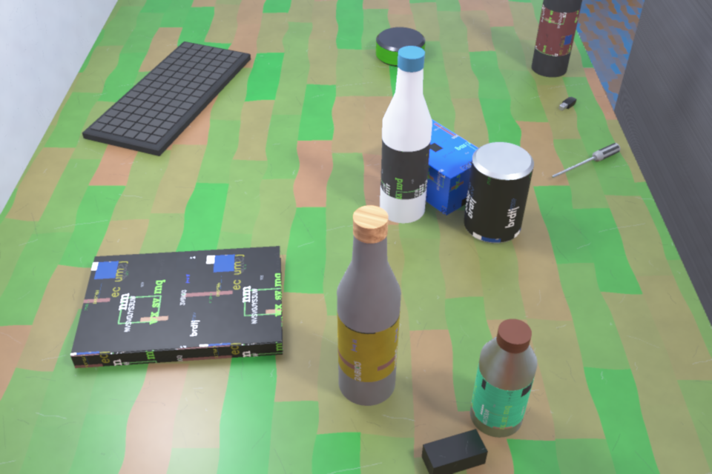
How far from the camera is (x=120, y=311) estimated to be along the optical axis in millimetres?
834

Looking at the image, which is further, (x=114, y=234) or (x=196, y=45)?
(x=196, y=45)

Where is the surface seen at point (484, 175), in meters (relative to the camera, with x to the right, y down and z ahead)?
(0.152, -0.073, 0.883)

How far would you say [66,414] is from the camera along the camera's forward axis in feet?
2.488

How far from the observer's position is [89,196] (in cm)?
101.6

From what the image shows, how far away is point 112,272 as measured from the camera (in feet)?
2.885

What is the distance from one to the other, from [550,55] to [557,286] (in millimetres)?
496

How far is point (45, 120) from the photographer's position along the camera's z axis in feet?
3.706

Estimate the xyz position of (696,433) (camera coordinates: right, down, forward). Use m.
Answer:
(0.340, 0.196, 0.744)

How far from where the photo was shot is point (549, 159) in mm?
1082

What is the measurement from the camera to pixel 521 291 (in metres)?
0.888

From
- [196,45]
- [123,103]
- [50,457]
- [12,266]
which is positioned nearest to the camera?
[50,457]

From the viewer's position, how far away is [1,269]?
0.911 metres

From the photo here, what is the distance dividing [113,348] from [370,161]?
0.458 metres

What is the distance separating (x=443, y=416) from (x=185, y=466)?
259 mm

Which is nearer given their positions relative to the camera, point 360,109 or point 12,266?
point 12,266

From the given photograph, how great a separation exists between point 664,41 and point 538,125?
0.614m
